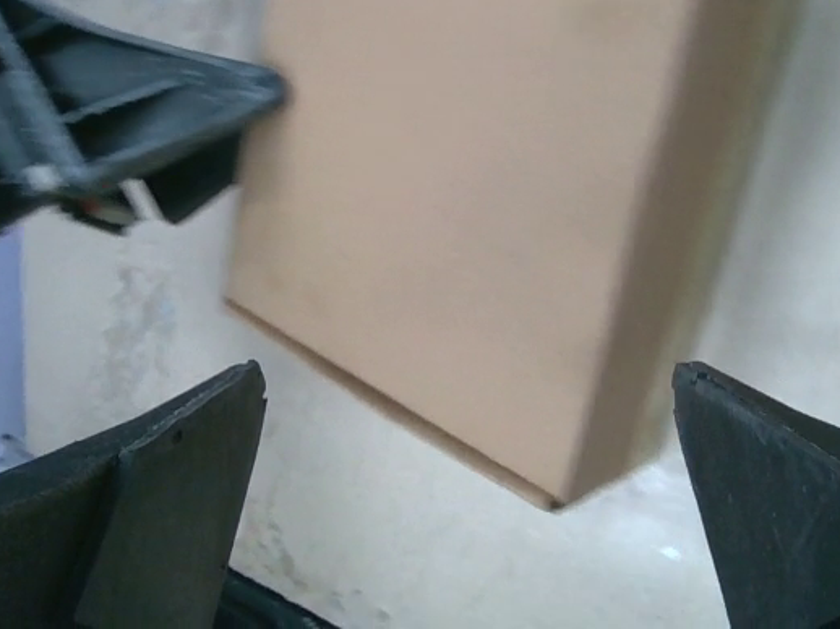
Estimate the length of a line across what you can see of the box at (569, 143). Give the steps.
Actual span ~ 18.6 cm
Opposite edges: (268, 55), (735, 192)
Span in pixels = sqrt((735 - 268)**2 + (192 - 55)**2) = 487 px
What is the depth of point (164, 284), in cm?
45.6
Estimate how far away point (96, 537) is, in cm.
8.9
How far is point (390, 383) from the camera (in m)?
0.247
